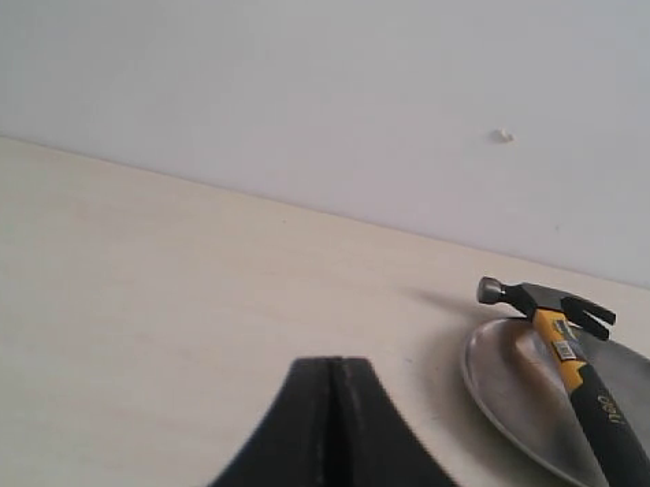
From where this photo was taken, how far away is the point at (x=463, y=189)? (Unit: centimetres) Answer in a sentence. The point at (x=463, y=189) has a depth from the camera of 72.4 cm.
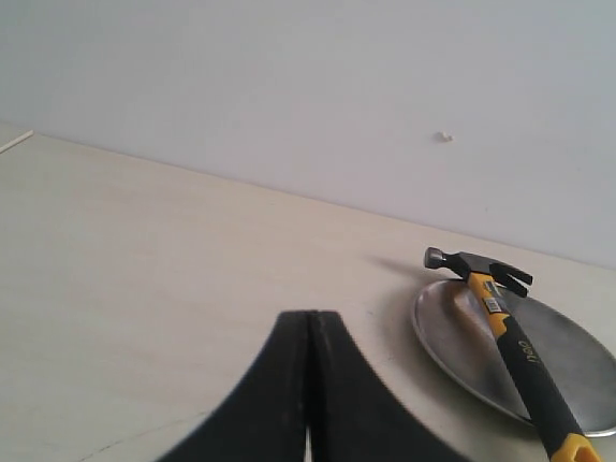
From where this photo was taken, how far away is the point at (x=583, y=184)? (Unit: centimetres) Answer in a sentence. The point at (x=583, y=184) has a depth from the camera of 71.3 cm.
